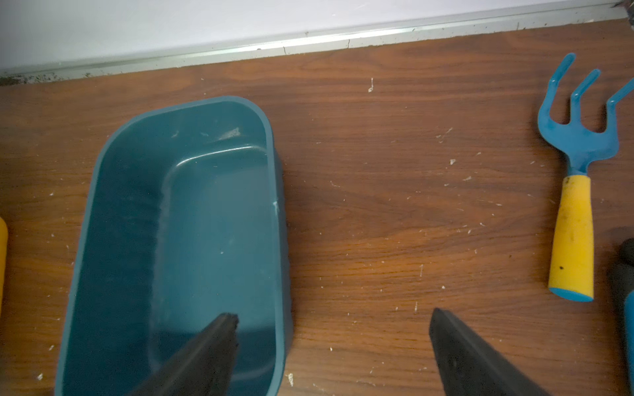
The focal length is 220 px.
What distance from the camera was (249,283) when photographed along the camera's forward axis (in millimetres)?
216

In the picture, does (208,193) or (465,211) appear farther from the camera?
(208,193)

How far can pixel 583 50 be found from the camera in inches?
10.00

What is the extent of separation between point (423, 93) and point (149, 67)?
0.381 meters

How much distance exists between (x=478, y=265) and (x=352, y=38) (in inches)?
11.51

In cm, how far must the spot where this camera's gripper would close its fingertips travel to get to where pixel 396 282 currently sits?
12.9

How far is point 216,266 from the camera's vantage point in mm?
223

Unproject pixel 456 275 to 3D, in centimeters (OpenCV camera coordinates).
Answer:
(12.0, 6.5, 20.3)

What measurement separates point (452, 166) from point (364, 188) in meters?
0.093

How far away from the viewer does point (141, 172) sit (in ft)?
0.756

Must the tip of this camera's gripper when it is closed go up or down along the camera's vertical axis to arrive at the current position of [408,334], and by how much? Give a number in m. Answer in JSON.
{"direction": "down", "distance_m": 0.060}

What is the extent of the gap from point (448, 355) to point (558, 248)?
19.3 cm

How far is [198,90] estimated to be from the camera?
11.88 inches

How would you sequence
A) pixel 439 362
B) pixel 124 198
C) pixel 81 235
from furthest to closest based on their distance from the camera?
pixel 124 198 > pixel 81 235 > pixel 439 362

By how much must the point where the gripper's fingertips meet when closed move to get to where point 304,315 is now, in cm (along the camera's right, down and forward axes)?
(-2.3, 4.9, 11.0)

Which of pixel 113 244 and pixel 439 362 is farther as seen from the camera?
pixel 113 244

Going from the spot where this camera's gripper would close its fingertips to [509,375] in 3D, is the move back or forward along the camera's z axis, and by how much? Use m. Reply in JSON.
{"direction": "back", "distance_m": 0.039}

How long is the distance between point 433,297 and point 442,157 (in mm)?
131

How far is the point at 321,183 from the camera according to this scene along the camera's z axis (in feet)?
0.784

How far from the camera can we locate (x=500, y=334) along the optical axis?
0.188 metres

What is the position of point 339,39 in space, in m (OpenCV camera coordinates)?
(0.020, -0.199, 0.298)

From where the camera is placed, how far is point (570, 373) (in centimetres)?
17.6

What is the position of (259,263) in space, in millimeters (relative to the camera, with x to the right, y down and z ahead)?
(-65, 59, 220)

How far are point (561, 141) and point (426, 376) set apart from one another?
9.68 inches

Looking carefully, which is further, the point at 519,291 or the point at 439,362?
the point at 519,291

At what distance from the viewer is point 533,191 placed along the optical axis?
216 mm

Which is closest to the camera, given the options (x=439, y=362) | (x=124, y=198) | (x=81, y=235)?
(x=439, y=362)
